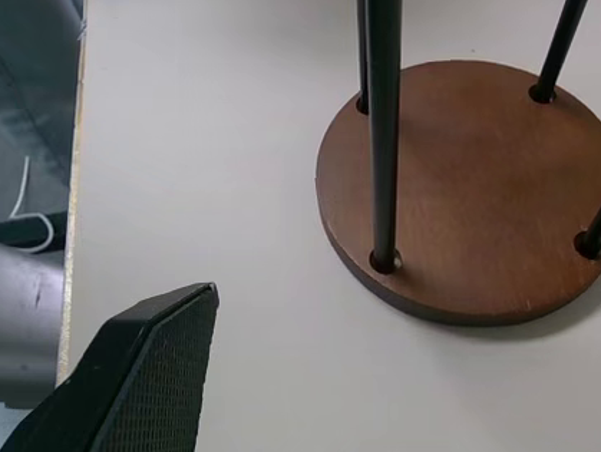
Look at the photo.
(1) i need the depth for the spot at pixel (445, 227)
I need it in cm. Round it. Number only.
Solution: 18
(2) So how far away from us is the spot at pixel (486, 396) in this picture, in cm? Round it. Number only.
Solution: 15
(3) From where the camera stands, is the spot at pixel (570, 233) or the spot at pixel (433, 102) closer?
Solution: spot at pixel (570, 233)
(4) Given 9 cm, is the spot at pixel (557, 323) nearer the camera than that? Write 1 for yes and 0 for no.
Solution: 0
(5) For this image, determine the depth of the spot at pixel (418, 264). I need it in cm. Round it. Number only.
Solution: 17
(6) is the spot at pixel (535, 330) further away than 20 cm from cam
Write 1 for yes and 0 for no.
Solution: 0
